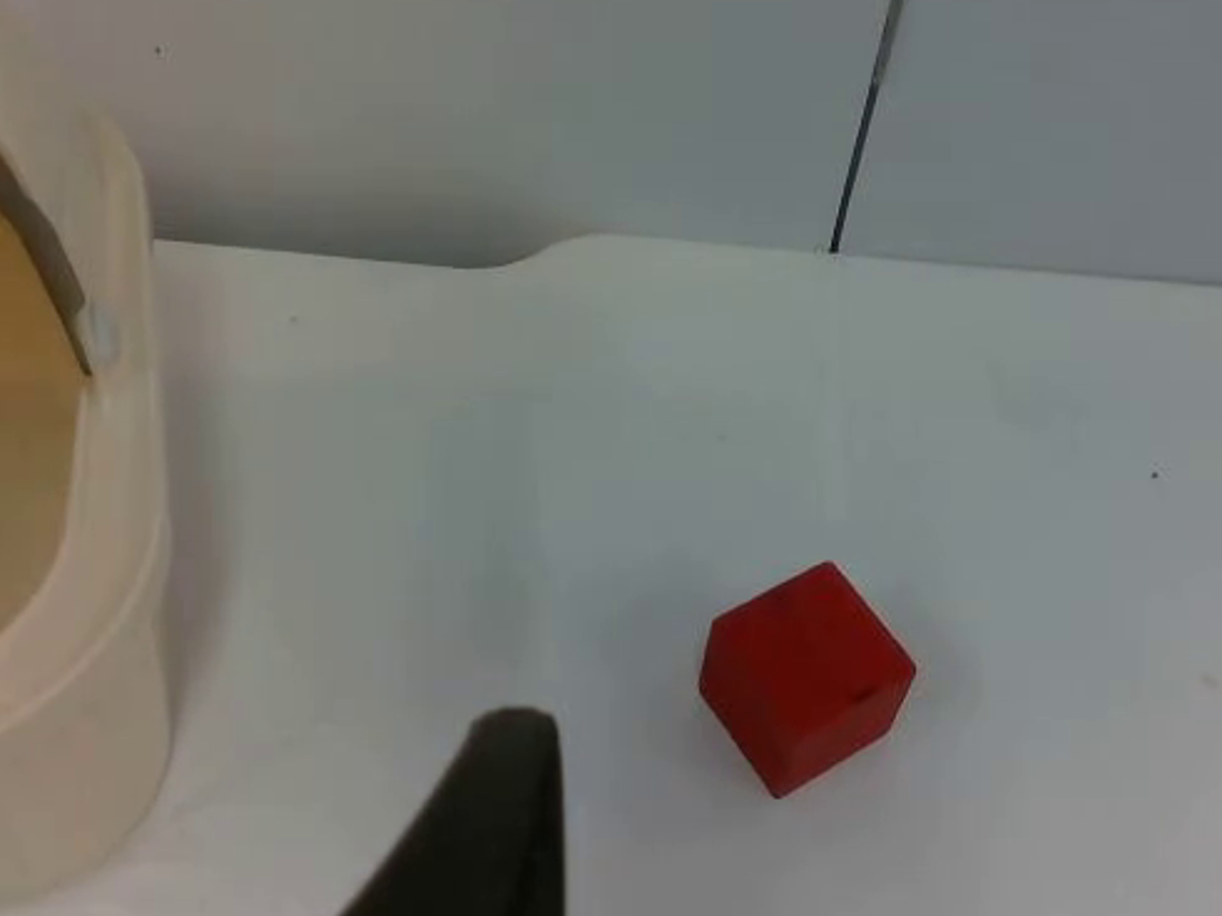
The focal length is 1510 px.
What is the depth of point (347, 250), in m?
0.721
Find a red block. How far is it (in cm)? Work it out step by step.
Position in the image: (807, 678)
Edges: (726, 728), (881, 619)
Apparent span = √((881 - 726)² + (728 - 619)²) = 189 px
Physical span ≈ 6.8 cm
Depth = focal length · physical span / apparent span = 1510 · 6.8 / 189 = 54.3 cm
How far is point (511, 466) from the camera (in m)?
0.613
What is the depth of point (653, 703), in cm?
54.6
